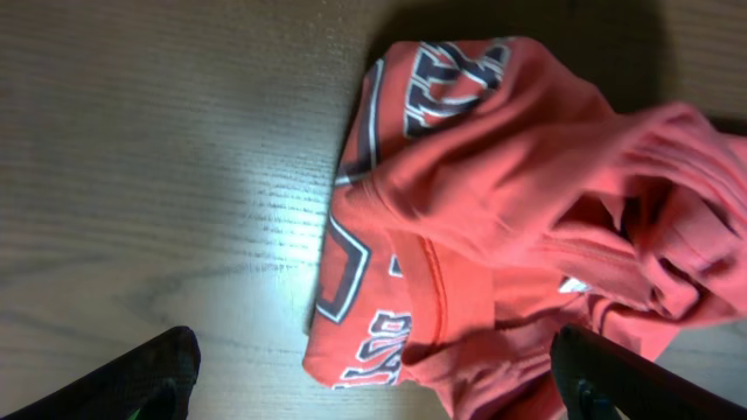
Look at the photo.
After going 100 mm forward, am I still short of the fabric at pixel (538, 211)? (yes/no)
No
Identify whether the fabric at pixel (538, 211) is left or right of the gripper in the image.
Right, I think.
